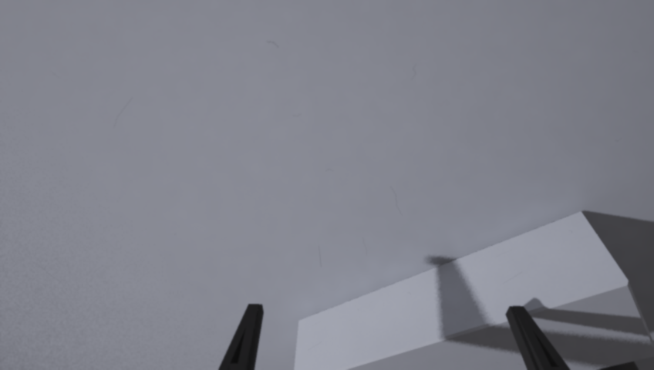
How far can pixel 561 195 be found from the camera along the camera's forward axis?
0.127 meters

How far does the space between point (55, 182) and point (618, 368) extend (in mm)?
238

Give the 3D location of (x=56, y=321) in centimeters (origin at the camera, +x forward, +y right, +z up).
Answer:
(19.1, -13.5, -6.8)

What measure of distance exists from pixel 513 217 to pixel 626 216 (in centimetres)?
3.8

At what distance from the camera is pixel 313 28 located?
9.5 cm

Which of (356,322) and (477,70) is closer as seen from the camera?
(477,70)

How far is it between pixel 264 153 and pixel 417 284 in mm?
82

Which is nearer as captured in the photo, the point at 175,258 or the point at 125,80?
the point at 125,80

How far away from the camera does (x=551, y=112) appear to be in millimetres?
108

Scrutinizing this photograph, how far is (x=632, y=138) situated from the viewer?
0.369 feet

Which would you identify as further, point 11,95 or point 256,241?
point 256,241

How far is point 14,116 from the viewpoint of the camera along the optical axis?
0.114 metres

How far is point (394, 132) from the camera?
11.4cm

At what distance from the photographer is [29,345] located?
20.8cm

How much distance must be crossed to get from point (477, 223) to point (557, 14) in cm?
7.1

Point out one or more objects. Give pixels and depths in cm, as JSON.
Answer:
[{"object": "box", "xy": [476, 304], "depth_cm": 13.2}]

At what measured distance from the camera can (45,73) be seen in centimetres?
10.5

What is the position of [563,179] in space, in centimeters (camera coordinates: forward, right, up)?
(12.3, 7.6, 0.2)
